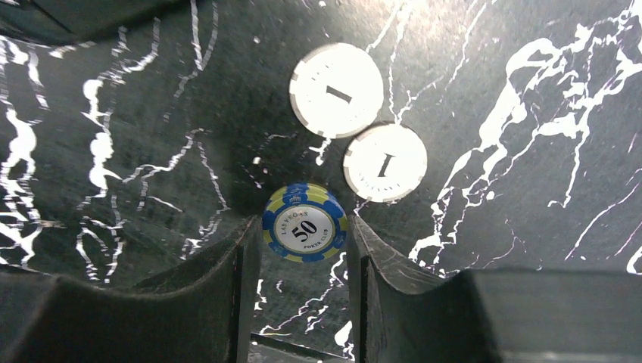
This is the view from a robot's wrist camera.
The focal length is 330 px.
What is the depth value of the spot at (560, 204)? Approximately 0.174 meters.
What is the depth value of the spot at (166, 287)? Approximately 0.068 meters.
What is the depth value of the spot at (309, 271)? Approximately 0.188 meters.
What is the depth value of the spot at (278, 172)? Approximately 0.159 meters.
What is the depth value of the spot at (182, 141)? Approximately 0.150 meters.
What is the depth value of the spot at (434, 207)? Approximately 0.172 meters.
